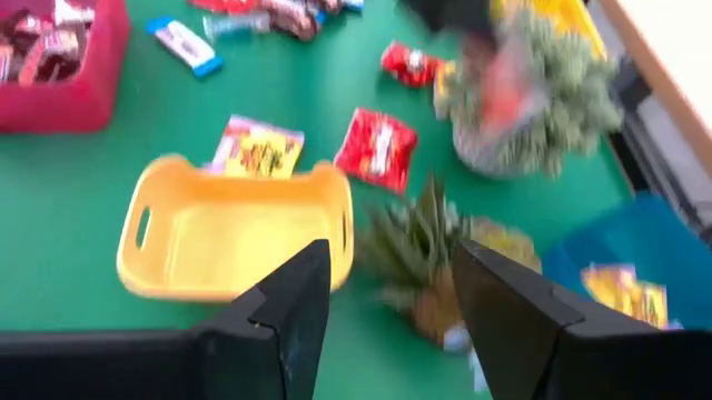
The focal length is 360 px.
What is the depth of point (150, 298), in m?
0.275
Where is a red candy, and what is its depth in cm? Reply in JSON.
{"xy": [372, 159], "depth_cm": 36.0}
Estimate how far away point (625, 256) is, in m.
0.336
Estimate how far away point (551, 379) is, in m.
0.060
